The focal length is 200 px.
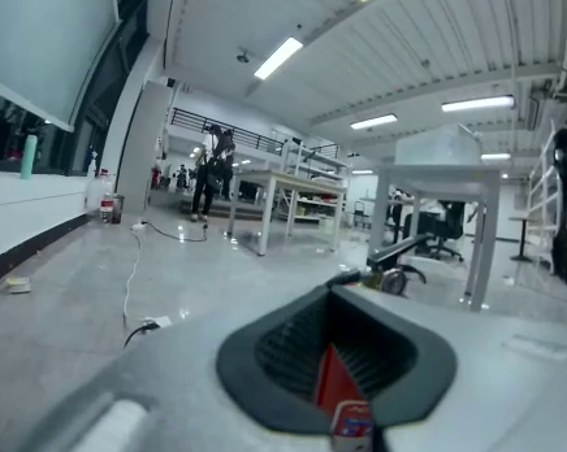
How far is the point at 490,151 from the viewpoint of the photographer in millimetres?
3078

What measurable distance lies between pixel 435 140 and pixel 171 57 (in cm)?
418.2

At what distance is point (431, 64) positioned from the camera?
1.62 metres

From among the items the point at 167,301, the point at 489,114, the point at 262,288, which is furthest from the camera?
the point at 489,114

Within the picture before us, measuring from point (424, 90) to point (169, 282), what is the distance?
378.1cm

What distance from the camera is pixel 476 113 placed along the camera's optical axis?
2176 millimetres

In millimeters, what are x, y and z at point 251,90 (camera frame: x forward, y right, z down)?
(3413, -743, -2684)

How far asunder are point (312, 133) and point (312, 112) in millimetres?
630

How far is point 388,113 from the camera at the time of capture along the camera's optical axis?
9.500 feet

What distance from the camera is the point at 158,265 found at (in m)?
1.12

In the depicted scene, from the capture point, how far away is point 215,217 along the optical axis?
3238 millimetres

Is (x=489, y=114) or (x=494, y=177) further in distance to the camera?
(x=489, y=114)

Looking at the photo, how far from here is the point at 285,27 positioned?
174.1 centimetres

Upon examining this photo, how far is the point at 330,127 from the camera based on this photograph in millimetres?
4229

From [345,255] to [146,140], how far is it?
278.9cm

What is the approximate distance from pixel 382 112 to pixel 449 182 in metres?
3.53

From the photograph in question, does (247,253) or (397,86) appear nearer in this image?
(247,253)

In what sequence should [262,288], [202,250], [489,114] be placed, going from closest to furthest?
[262,288], [202,250], [489,114]

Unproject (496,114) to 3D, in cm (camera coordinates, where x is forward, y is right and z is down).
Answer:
(193.1, 385.2, -191.3)

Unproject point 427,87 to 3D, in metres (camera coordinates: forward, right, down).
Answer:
(2.039, 2.169, -2.105)

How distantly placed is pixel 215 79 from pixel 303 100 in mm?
1864

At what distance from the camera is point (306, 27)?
167.6cm

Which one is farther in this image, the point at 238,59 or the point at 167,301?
the point at 238,59
